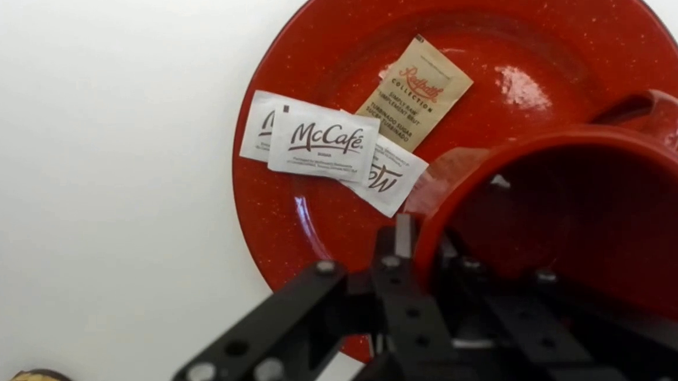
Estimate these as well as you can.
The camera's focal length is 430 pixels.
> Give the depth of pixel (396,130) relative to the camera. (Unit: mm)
~263 mm.
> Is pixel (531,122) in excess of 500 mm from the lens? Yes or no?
No.
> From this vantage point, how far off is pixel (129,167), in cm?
~29.8 cm.
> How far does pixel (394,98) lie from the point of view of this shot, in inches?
~10.2 in.
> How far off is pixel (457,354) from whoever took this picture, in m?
~0.085 m.
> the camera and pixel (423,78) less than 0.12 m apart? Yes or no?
No.
